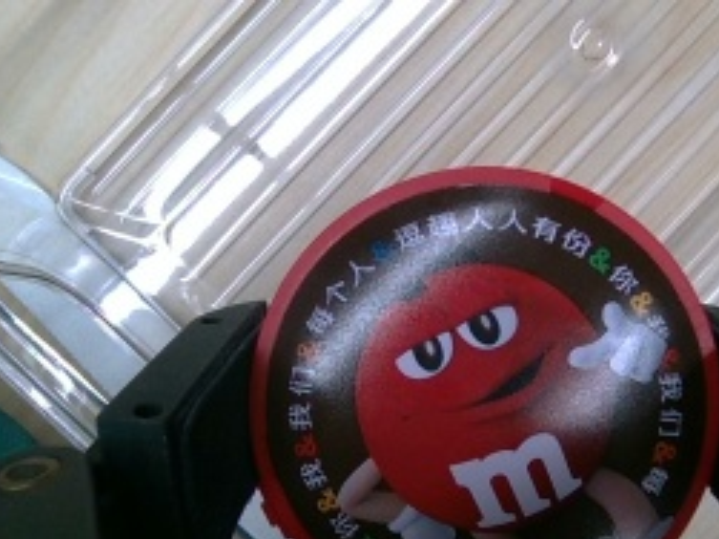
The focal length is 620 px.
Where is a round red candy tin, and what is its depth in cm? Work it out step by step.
Pixel: (485, 377)
Edge pixels: (253, 401), (717, 401)
Size in pixels = 717 - 253 = 464 px
True size ≈ 5.6 cm
Distance = focal length · true size / size in pixels = 620 · 5.6 / 464 = 7.5 cm
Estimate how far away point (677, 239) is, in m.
0.164
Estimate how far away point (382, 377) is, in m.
0.072
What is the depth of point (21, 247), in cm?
16.1
